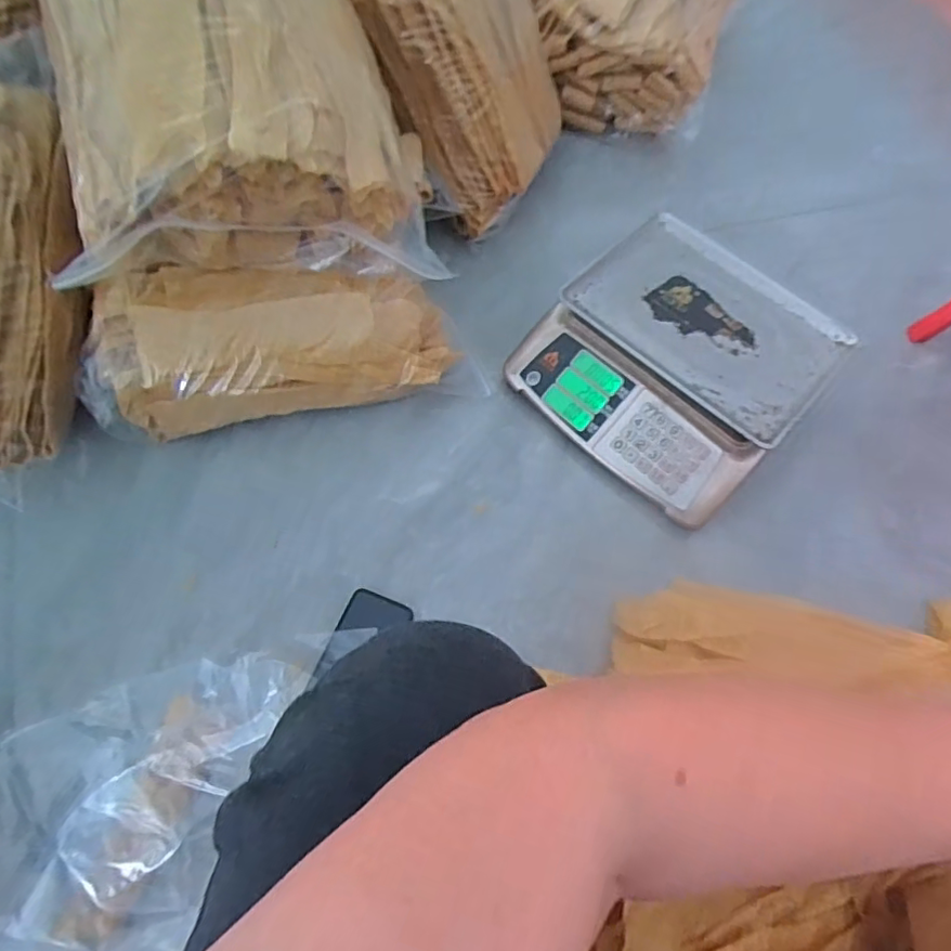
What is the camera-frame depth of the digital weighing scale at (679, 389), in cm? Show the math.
Edges: (575, 277), (782, 441)
Physical span across the view ≈ 36.1 cm
Span in the image = √((782 - 575)² + (441 - 277)²) = 264 px
Focal length ≈ 620 px
Distance = focal length · physical span / span in the image = 620 · 36.1 / 264 = 84.8 cm
